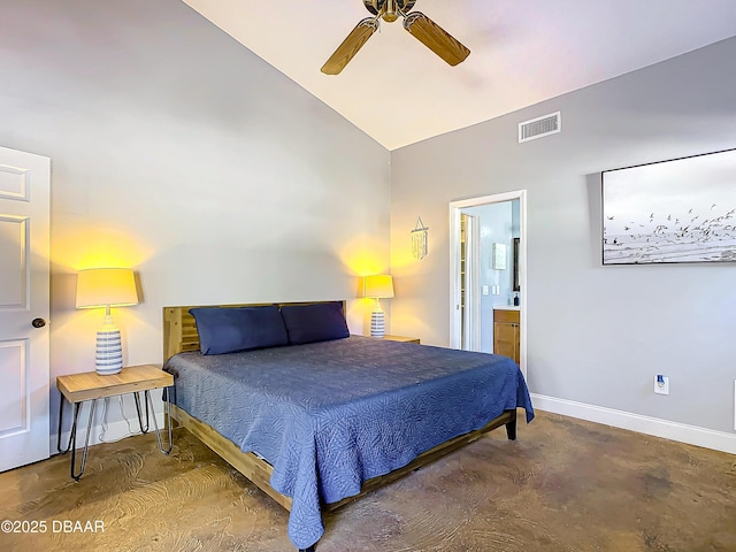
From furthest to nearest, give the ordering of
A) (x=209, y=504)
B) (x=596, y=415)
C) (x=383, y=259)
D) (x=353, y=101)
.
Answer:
(x=383, y=259) > (x=353, y=101) > (x=596, y=415) > (x=209, y=504)

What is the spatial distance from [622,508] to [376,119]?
3938 mm

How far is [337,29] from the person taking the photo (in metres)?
3.25

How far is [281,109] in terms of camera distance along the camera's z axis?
13.1 ft

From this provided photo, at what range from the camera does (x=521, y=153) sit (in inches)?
149

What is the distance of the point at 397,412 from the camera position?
2.07 metres

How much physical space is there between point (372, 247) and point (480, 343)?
1825 mm

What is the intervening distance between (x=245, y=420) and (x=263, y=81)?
3130 mm

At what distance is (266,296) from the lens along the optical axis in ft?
12.8

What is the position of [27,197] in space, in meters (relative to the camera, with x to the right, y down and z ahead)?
(-2.13, -0.49, 2.55)

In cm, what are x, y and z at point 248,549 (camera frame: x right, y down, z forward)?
(-51, 116, 174)

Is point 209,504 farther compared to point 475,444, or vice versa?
point 475,444

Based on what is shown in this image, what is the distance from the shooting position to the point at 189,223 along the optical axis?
339 cm

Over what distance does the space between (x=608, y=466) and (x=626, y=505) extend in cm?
48

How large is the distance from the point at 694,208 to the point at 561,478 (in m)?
2.04

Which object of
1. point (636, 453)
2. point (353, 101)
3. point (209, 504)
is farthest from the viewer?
point (353, 101)

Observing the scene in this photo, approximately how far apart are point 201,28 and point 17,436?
328cm

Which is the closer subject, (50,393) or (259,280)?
(50,393)

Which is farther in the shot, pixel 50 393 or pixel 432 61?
pixel 432 61

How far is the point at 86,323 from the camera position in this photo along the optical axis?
291 centimetres

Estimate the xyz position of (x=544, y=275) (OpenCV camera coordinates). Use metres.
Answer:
(1.57, -0.01, 3.64)

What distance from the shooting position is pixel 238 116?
3.68 metres

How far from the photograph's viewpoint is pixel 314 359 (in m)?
2.95
